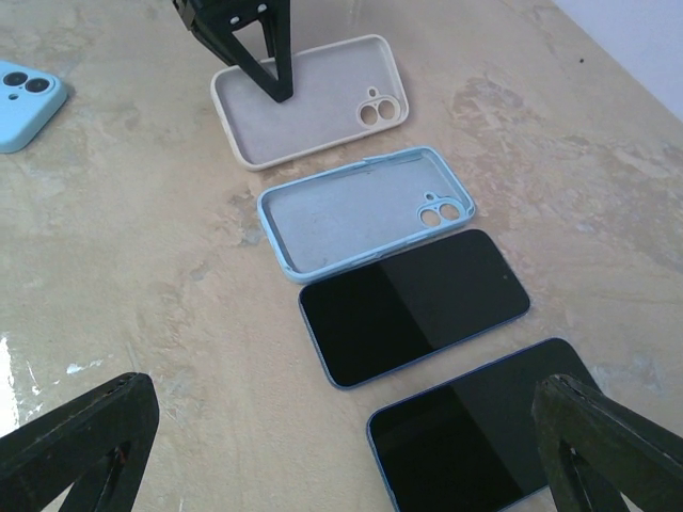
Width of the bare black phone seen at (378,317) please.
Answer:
6.9cm
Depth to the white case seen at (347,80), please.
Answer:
34.8cm
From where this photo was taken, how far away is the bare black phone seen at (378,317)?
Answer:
26.4cm
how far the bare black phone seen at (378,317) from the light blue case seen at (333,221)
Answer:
7.8cm
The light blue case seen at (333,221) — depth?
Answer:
29.9cm
